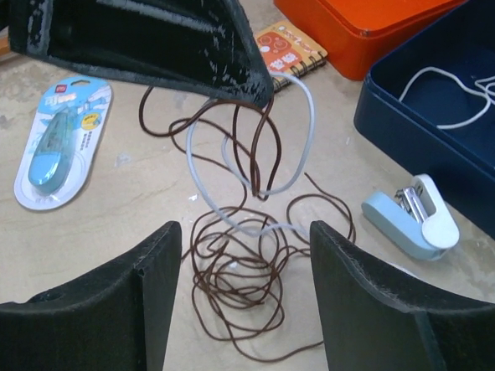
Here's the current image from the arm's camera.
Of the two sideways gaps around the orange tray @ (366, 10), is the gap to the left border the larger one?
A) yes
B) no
A
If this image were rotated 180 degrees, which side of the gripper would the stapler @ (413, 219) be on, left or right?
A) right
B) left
B
